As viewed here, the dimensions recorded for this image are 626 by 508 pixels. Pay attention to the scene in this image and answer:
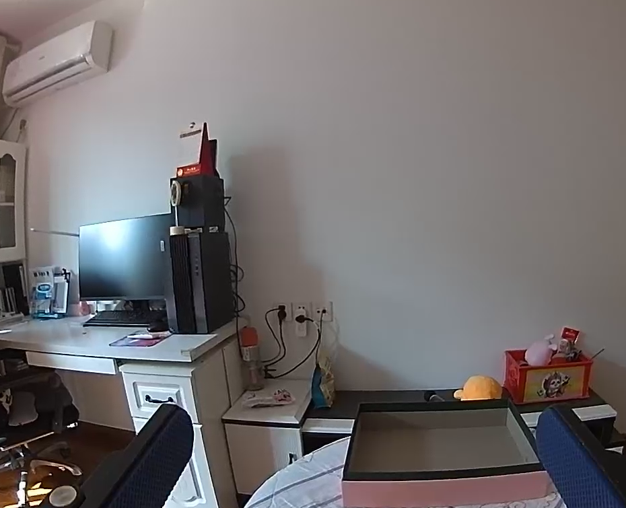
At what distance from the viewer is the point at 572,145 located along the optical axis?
58.53 inches

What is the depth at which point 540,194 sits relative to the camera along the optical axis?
1.522 m

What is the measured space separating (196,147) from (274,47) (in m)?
0.626

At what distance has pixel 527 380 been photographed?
135.0 cm

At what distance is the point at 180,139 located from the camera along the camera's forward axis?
5.106 ft

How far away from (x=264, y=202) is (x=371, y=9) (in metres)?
1.002

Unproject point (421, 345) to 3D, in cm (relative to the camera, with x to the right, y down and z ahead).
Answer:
(43.9, 37.3, 162.7)

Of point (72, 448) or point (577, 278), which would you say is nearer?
point (577, 278)

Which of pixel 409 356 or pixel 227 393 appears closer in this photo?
pixel 227 393

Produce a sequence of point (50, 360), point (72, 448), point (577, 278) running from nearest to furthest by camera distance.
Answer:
point (50, 360), point (577, 278), point (72, 448)

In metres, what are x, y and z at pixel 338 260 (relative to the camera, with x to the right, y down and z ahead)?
(0.105, 0.024, 1.684)

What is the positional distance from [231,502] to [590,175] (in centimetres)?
199.7

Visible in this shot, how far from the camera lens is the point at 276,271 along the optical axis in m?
1.734

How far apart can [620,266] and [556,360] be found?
554 millimetres

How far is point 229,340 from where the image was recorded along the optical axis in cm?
156.4

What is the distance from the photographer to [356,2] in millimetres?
1650

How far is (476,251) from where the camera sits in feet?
5.181

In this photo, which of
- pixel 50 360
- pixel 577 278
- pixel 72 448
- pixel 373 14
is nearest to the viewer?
pixel 50 360

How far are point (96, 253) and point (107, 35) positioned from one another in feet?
3.953

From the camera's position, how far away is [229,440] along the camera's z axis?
4.583 feet

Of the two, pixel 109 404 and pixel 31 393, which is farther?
pixel 109 404

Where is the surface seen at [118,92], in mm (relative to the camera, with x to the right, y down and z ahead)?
(-1036, -853, 1892)

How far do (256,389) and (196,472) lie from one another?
0.443 m
